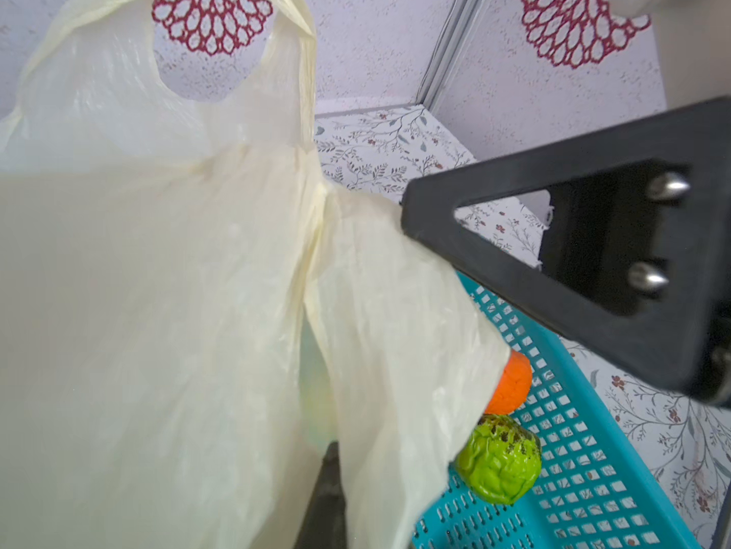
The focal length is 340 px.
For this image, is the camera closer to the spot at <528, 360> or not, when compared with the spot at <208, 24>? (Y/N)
Y
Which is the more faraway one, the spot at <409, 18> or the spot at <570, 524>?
the spot at <409, 18>
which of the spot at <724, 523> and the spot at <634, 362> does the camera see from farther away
the spot at <724, 523>
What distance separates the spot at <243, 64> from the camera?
48.8 cm
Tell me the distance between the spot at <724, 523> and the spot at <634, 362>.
50.2 cm
